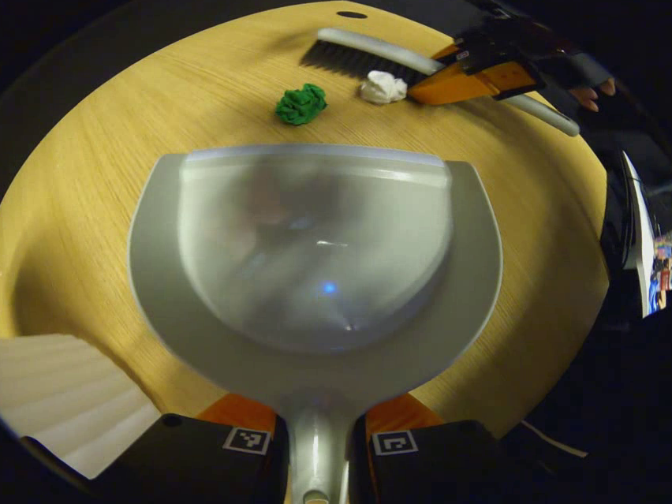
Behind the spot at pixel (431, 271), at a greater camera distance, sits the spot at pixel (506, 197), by 4 cm.
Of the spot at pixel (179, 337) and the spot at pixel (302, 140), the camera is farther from the spot at pixel (302, 140).
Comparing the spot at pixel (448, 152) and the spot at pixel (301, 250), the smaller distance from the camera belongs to the spot at pixel (301, 250).
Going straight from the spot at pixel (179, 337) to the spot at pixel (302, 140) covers 18 cm.
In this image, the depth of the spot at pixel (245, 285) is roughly 14 cm.
